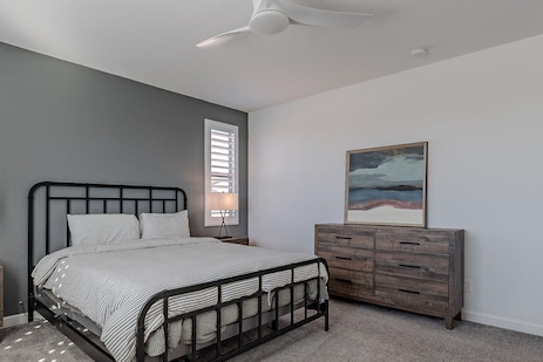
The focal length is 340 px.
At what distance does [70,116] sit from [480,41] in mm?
4259

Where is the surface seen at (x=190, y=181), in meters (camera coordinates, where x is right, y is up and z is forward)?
(-1.21, -0.01, 4.91)

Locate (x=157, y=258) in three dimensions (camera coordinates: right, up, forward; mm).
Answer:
(-979, -663, 2792)

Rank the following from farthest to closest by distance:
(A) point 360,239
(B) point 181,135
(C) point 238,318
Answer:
(B) point 181,135, (A) point 360,239, (C) point 238,318

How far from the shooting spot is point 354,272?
4.01m

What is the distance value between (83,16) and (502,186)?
4.18 metres

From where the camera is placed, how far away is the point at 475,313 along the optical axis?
3.64m

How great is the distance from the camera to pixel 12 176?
3.15 metres

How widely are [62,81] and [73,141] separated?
2.13 feet

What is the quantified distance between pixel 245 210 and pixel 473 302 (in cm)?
338

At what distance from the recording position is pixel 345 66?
159 inches

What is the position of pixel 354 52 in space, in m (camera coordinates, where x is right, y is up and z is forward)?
(0.83, 1.31, 3.67)

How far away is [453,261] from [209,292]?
2506 mm

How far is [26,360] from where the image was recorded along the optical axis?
2352 millimetres

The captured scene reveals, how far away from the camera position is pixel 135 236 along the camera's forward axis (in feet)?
12.3

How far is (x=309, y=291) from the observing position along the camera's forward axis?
3005mm

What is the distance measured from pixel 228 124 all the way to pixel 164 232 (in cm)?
229

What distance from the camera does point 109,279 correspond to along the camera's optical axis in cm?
210

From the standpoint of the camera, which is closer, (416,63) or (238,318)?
(238,318)

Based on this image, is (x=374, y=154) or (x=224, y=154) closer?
(x=374, y=154)

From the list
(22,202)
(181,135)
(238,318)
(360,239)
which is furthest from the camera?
(181,135)

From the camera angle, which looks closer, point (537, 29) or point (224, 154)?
point (537, 29)

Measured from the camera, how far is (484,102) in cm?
376
